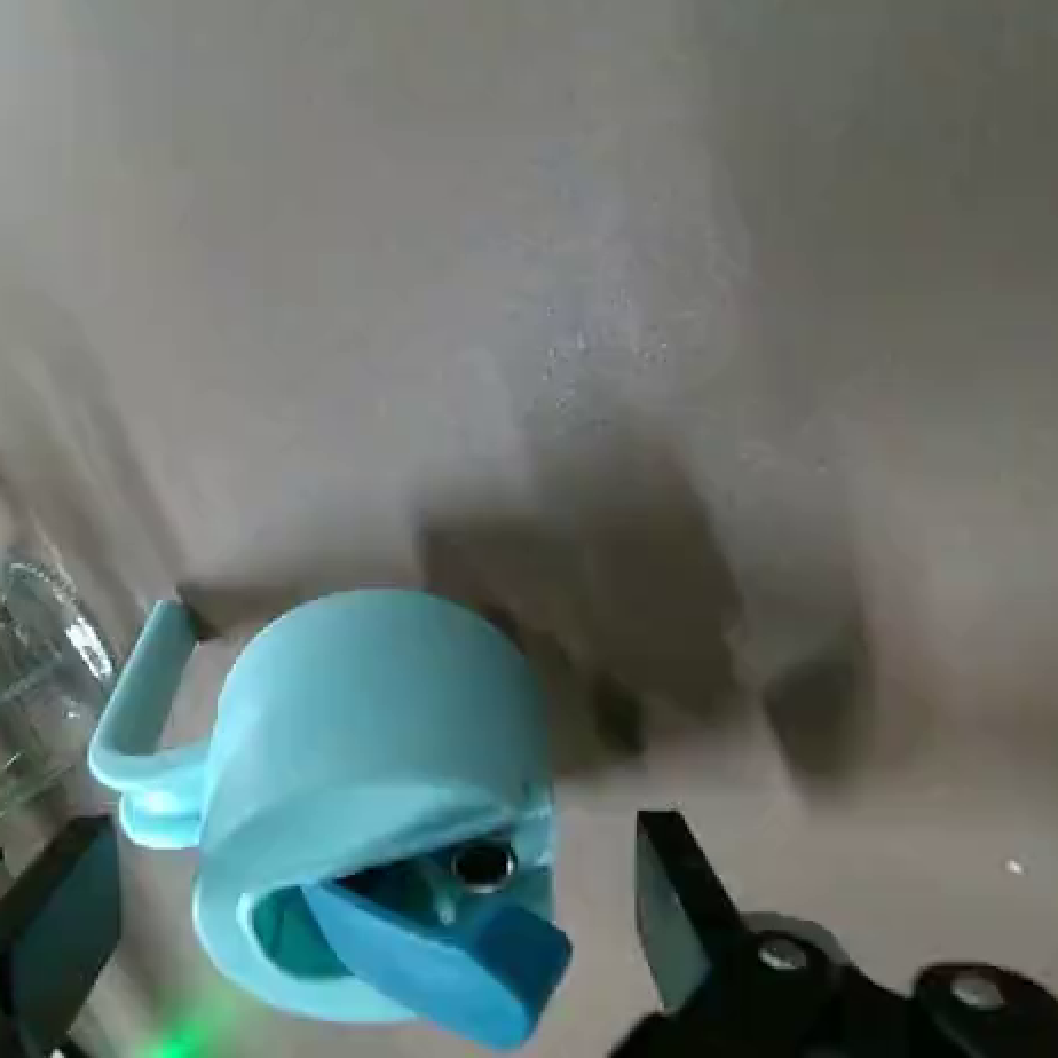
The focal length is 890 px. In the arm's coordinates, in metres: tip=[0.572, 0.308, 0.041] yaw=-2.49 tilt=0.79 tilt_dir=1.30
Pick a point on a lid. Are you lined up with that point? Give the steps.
Lid: pixel (374, 818)
Going straight down, the gripper lands at: (382, 822)
Error right in the image ≈ 0.011 m
Error up in the image ≈ 0.022 m
Image right, in the arm's axes = (cos(yaw), sin(yaw)) = (cos(-2.49), sin(-2.49)) = (-0.795, -0.606)
Image up, in the arm's axes = (-sin(yaw), cos(yaw)) = (0.606, -0.795)
Move = error right × image right + error up × image up = 0.011 × (-0.795, -0.606) + 0.022 × (0.606, -0.795) = (0.005, -0.024) m
New position = tip + move = (0.572, 0.308) + (0.005, -0.024) = (0.577, 0.284) m
Distance to move = √(0.005² + (-0.024)²) = 0.025 m
Lined up (within 0.02 m)? 0.025 ≥ 0.02, so no
